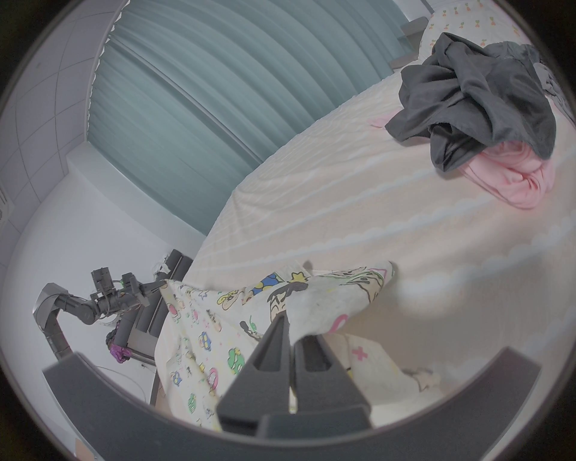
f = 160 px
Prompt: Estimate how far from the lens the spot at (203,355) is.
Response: 250 mm

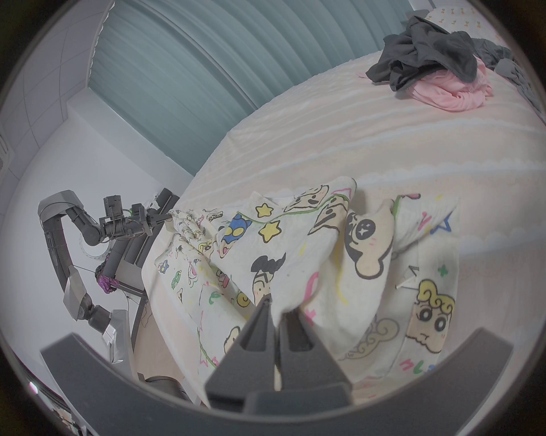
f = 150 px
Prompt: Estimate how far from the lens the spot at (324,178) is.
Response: 177 mm

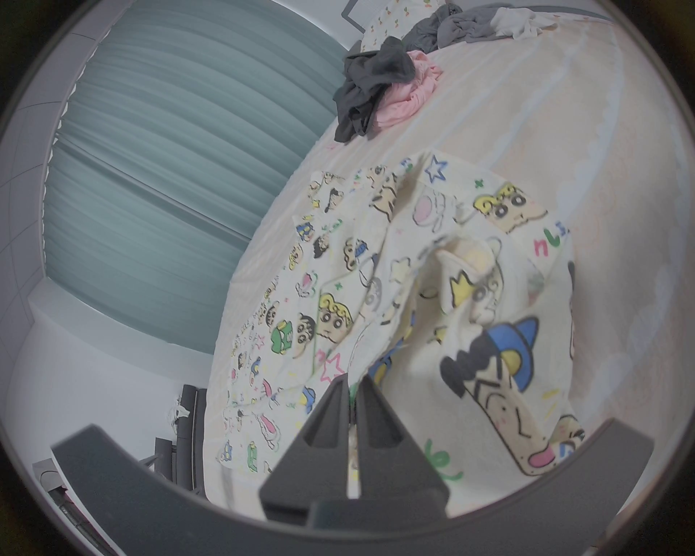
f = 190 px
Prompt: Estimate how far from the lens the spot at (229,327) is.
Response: 670 mm

